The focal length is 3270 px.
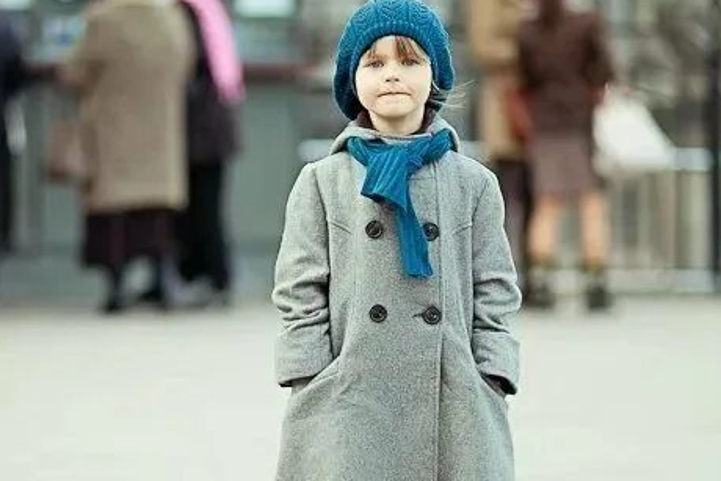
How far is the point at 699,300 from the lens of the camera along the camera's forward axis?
69.2ft

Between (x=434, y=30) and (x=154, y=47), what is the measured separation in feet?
40.3

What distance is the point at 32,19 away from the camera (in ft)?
67.9

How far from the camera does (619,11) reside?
3158cm

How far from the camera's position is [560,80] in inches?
714

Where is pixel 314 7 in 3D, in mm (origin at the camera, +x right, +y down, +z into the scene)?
(-367, -1848, 25968)

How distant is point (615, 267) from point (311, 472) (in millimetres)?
17805

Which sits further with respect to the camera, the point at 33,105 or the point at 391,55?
the point at 33,105

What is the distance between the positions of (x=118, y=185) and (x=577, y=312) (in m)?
2.93

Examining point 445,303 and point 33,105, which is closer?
point 445,303

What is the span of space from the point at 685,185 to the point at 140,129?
251 inches

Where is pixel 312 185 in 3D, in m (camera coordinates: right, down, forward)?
(-0.08, -0.10, 5.81)

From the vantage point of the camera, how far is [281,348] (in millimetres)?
5808

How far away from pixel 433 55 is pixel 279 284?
1.61ft

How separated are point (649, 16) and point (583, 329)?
15.3 metres

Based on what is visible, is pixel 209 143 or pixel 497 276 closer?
pixel 497 276

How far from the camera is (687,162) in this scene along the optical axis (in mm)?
24077

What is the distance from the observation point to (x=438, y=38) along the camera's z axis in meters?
5.81

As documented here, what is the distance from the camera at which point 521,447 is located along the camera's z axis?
1081 centimetres

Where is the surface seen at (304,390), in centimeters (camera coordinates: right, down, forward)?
(-10, 27, 578)

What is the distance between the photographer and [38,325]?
17.7 m
